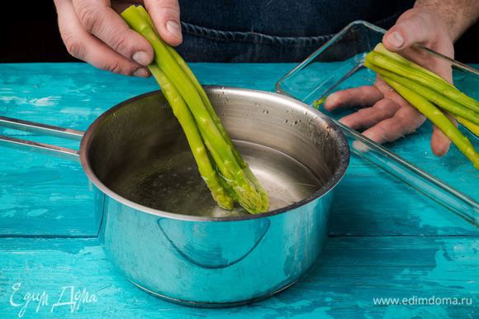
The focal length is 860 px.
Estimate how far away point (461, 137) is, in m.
0.666
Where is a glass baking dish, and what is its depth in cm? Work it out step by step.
Location: (403, 151)
Opposite edges: (317, 50), (477, 202)
Size in pixels = √((477 − 317)² + (202 − 50)²) = 221 px
Real size ≈ 17.4 cm
Distance = focal length × real size ÷ size in pixels = 860 × 17.4 ÷ 221 = 67.7 cm
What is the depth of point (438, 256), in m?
0.570
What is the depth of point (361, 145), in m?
0.655
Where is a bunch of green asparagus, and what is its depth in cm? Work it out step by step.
Location: (199, 123)
Opposite edges: (131, 6), (252, 212)
Size in pixels = √((252 − 131)² + (212 − 6)²) = 239 px
Real size ≈ 16.3 cm
Distance = focal length × real size ÷ size in pixels = 860 × 16.3 ÷ 239 = 58.7 cm
